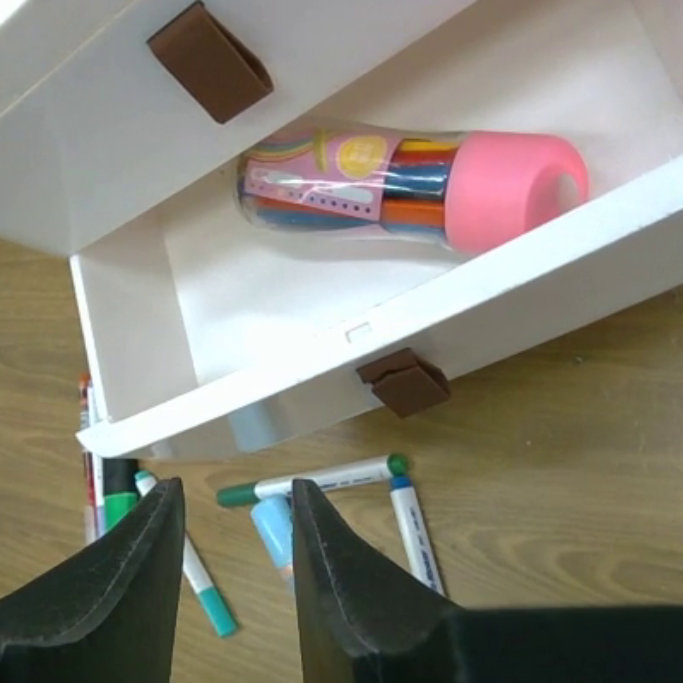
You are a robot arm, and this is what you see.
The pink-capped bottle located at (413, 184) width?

3.5cm.

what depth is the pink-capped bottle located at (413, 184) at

23.7cm.

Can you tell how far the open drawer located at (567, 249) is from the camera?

18.5cm.

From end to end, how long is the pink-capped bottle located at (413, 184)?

13.1cm.

